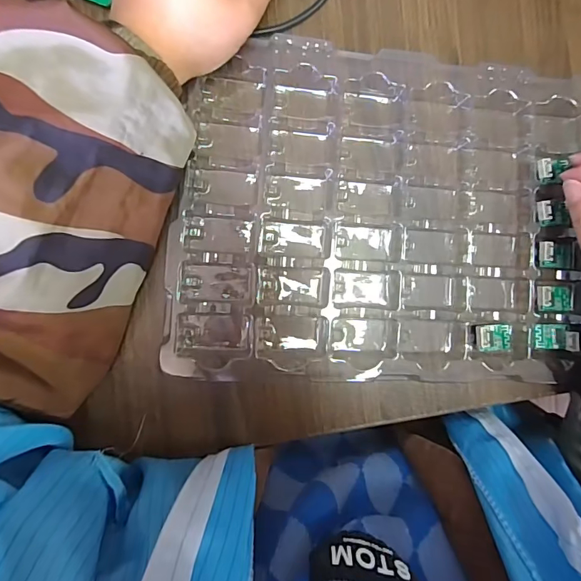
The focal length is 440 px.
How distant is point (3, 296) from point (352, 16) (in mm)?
257

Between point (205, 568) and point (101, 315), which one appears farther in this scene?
point (101, 315)

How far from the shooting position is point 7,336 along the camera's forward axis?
21.8cm

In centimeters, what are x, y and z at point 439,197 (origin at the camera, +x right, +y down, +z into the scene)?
(10.4, -6.5, 28.8)

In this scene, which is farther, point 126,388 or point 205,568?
point 126,388

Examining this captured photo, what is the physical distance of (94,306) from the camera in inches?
9.45

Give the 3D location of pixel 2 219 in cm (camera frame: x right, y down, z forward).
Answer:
(-12.2, -3.2, 19.9)

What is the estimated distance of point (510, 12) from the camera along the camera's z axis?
278 mm

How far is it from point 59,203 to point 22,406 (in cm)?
9.7

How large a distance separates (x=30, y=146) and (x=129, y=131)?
4.1 centimetres

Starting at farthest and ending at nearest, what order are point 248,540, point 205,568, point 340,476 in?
point 340,476 → point 248,540 → point 205,568

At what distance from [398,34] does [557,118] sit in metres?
0.129

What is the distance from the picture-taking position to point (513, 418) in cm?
36.0

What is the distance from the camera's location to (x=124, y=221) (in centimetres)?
22.7

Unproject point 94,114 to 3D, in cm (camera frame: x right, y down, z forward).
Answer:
(-8.7, -8.1, 19.8)

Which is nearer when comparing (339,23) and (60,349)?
(60,349)

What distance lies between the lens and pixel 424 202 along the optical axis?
28.8 cm

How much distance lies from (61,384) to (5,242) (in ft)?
0.259

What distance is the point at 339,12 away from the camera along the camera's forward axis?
10.67 inches

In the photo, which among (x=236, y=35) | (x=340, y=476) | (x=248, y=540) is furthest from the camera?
(x=340, y=476)

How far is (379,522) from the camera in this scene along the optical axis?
0.233m

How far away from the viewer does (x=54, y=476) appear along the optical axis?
204 mm

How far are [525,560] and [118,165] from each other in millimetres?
257
